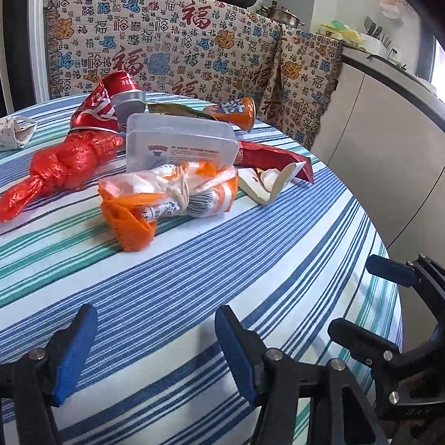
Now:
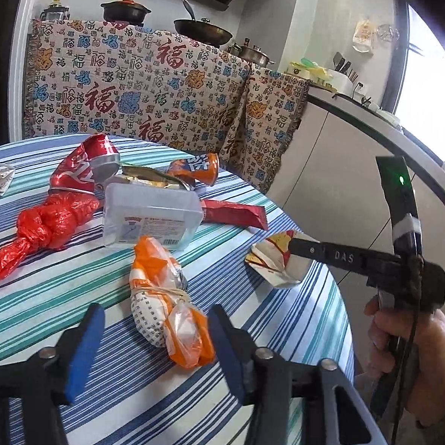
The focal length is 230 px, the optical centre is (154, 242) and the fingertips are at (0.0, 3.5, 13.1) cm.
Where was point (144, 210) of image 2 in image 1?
[170, 137]
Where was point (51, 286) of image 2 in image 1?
[65, 226]
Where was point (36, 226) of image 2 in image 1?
[51, 163]
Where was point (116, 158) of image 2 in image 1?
[141, 95]
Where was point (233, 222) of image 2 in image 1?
[273, 167]
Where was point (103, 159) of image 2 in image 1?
[125, 96]
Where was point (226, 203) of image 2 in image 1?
[265, 146]
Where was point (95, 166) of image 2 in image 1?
[117, 103]
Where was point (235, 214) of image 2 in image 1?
[276, 159]
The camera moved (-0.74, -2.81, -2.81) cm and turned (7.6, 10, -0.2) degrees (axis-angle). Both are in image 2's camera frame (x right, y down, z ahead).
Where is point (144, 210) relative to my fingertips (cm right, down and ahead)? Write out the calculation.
In image 1: (170, 137)
Lens distortion: too large to triangulate
Depth ≈ 19.2 cm
Right of the camera = (x − centre x) × depth ÷ focal length = (144 − 154) × 19.2 ÷ 230 = -0.8 cm
Down from the camera = (y − centre y) × depth ÷ focal length = (210 − 242) × 19.2 ÷ 230 = -2.7 cm
Offset = (right, down, depth) − fingertips = (-0.8, -2.7, 19.2) − (0.0, 3.5, 13.1) = (-0.8, -6.2, 6.1) cm
Would closing now pinch that exact spot? no
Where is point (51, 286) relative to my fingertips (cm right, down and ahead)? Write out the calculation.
In image 1: (65, 226)
Lens distortion: too large to triangulate
Depth ≈ 17.4 cm
Right of the camera ≈ -8.5 cm
Down from the camera ≈ 3.6 cm
Offset = (right, down, depth) − fingertips = (-8.5, 3.6, 17.4) − (0.0, 3.5, 13.1) = (-8.5, 0.1, 4.3) cm
Would closing now pinch that exact spot? no
